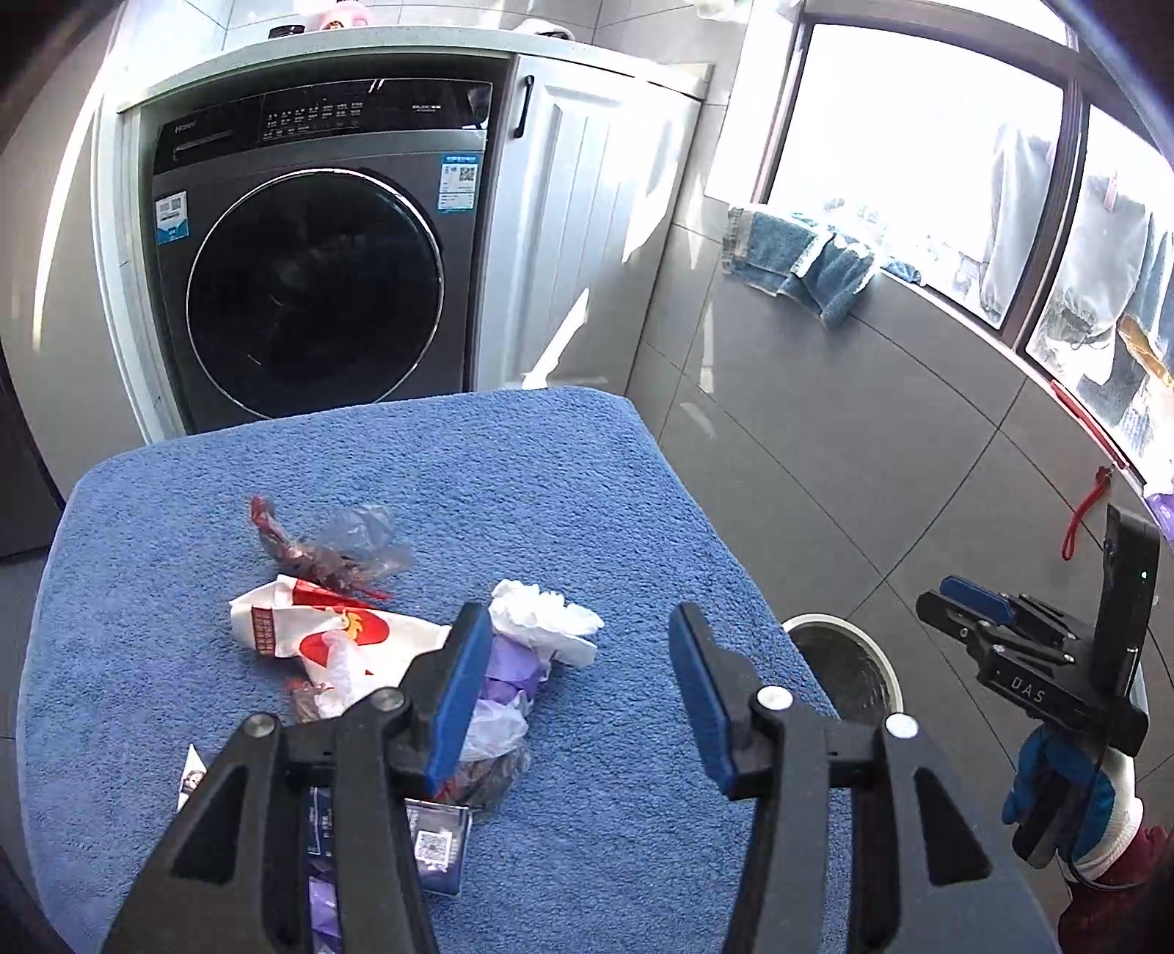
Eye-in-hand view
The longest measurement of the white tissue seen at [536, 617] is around 5.9 cm.
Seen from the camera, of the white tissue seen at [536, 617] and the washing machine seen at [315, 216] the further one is the washing machine.
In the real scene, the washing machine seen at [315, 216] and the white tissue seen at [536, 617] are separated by 69.5 cm, point to point.
